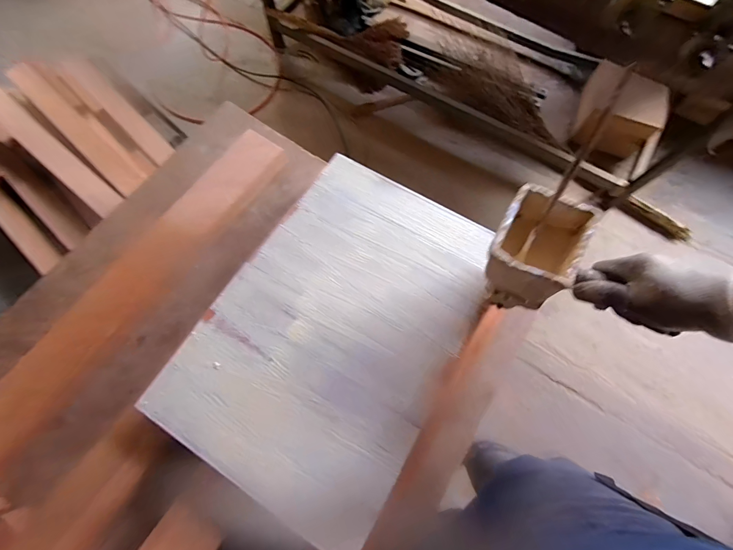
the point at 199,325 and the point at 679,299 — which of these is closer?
the point at 679,299

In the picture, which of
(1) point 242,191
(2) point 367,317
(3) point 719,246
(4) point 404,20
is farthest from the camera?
(4) point 404,20

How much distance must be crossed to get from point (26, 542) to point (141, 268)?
17.36 inches

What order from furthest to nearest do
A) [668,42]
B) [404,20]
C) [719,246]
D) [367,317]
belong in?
[404,20] > [719,246] > [668,42] > [367,317]

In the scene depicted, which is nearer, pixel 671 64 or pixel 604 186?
pixel 671 64

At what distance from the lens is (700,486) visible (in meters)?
1.189

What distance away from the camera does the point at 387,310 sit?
21.22 inches

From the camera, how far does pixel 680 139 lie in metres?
1.648

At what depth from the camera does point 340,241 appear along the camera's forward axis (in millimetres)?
580

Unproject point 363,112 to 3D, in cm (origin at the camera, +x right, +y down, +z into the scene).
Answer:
(-1.3, -79.7, 164.0)

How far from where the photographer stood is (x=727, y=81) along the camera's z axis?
3.163 feet

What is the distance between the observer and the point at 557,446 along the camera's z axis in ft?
4.105

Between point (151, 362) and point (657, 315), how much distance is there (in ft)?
2.509

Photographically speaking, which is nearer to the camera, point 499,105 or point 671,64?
point 671,64

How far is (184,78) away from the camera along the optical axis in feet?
5.360

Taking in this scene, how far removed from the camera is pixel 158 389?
50.1 cm

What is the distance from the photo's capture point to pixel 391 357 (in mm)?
518

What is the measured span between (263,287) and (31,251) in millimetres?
1288

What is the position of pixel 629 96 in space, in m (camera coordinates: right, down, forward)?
(1.116, -0.760, 1.422)

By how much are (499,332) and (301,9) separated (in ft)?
6.173

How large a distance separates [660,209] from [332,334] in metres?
1.727

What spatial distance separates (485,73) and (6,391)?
194.9cm

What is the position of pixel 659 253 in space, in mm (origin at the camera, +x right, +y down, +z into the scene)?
(1337, -97, 1524)
